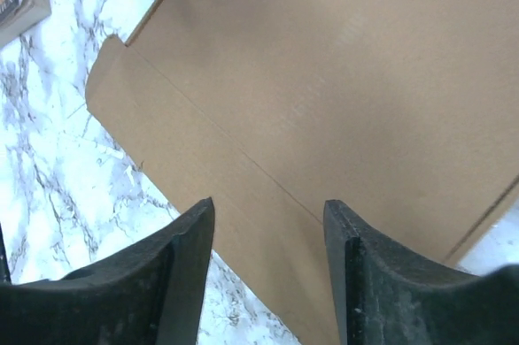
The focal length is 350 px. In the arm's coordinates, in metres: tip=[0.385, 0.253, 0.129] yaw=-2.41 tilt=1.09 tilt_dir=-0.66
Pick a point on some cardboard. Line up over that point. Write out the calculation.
Cardboard: pixel (388, 81)
Going straight down, the gripper lands at: (303, 210)
Offset right in the picture ≈ 0.052 m
Offset up in the picture ≈ 0.070 m
Picture right, in the arm's axes = (cos(yaw), sin(yaw)) = (cos(-2.41), sin(-2.41)) = (-0.744, -0.668)
Picture up, in the arm's axes = (-sin(yaw), cos(yaw)) = (0.668, -0.744)
Move = offset right × picture right + offset up × picture up = 0.052 × (-0.744, -0.668) + 0.070 × (0.668, -0.744) = (0.008, -0.087) m
Goal = tip + move = (0.385, 0.253) + (0.008, -0.087) = (0.393, 0.166) m
Length of the move = √(0.008² + (-0.087)²) = 0.087 m
Lined up already (within 0.02 m)? 0.087 ≥ 0.02, so no
